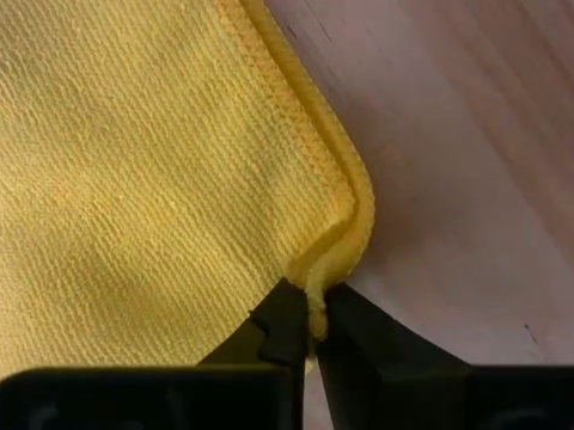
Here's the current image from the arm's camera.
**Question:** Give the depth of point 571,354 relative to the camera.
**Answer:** approximately 0.106 m

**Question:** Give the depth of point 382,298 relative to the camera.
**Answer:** approximately 0.107 m

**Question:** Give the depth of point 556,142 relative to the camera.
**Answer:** approximately 0.098 m

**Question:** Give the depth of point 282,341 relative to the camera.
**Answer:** approximately 0.065 m

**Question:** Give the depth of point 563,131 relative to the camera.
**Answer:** approximately 0.098 m

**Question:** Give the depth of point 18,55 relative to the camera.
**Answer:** approximately 0.101 m

